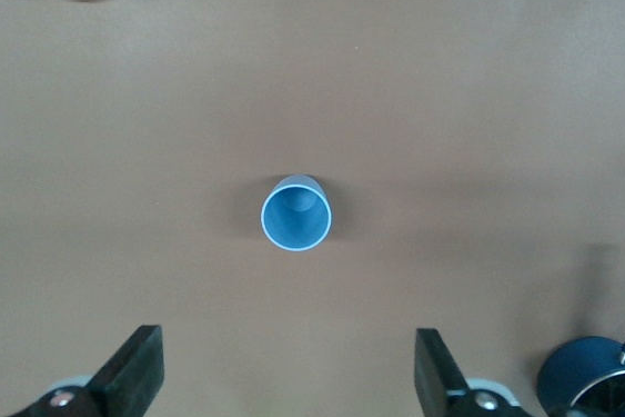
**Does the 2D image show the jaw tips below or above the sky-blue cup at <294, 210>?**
Below

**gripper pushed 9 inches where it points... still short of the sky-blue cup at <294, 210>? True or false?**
True

